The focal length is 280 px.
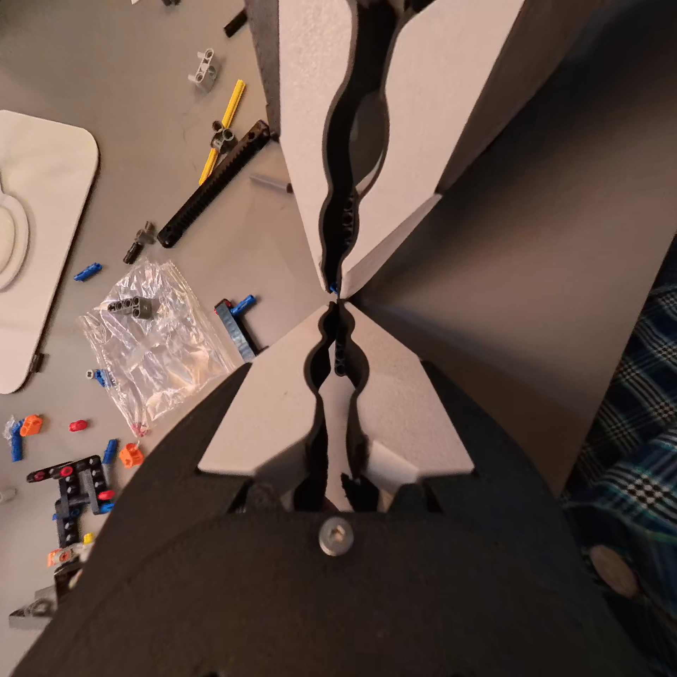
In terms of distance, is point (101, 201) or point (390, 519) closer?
point (390, 519)

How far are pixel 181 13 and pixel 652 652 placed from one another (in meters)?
0.386

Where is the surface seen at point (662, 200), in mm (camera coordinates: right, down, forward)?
(136, -58, 119)

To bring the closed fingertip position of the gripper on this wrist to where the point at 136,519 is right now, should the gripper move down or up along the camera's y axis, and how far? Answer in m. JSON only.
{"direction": "down", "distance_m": 0.051}

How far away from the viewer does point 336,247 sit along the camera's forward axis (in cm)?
12.3

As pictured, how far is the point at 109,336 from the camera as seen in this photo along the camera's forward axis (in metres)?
0.206

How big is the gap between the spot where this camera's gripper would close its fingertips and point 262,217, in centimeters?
8.1

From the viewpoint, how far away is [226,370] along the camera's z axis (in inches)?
6.97

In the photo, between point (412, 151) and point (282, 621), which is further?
point (412, 151)

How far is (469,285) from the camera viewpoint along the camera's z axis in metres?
0.140

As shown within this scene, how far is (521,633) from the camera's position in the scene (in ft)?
0.129

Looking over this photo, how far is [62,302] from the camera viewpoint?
8.91 inches

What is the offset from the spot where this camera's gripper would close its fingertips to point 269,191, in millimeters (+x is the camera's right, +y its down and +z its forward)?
(-43, -76, 25)

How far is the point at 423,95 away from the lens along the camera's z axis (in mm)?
75

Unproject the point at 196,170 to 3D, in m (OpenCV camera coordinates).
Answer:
(-0.097, -0.115, 0.195)

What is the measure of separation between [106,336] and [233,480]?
208 mm

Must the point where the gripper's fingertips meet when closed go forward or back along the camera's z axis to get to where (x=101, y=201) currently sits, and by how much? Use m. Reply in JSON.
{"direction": "forward", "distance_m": 0.069}

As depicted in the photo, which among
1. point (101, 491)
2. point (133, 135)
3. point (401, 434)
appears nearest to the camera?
point (401, 434)

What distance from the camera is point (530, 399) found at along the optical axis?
0.129 meters

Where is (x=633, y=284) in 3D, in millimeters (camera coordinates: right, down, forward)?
(125, -23, 121)

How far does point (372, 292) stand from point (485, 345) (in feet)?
0.203

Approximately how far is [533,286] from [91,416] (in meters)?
0.295

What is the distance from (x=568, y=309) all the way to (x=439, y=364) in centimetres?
6.0

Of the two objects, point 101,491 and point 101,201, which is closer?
point 101,491

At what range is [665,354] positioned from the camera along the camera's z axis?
0.143 m

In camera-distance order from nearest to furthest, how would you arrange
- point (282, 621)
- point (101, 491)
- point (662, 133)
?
point (282, 621)
point (662, 133)
point (101, 491)

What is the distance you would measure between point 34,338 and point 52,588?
18.7cm
